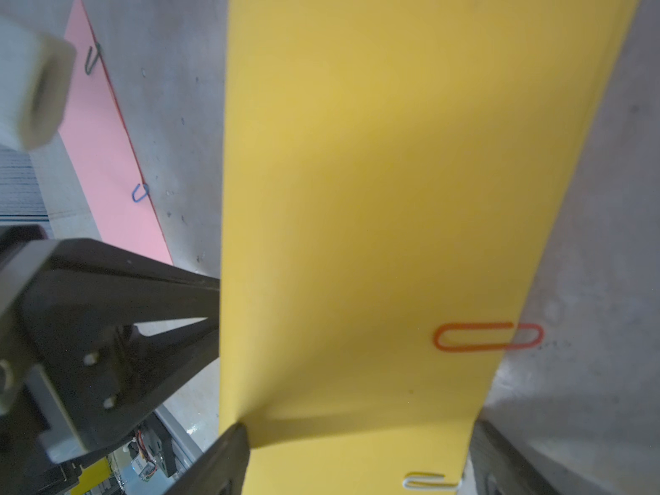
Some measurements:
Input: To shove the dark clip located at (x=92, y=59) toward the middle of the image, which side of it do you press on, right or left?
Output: left
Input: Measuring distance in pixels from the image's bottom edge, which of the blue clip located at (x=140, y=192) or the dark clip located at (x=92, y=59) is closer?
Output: the blue clip
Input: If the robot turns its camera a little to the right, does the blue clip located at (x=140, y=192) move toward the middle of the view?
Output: no
